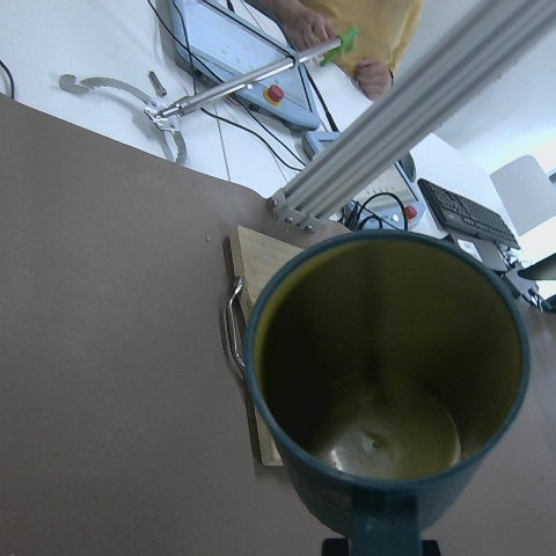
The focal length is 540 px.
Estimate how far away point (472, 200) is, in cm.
157.4
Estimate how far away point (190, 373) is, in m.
0.439
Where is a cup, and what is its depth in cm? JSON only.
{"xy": [387, 344], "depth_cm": 19.6}
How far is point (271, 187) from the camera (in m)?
0.856
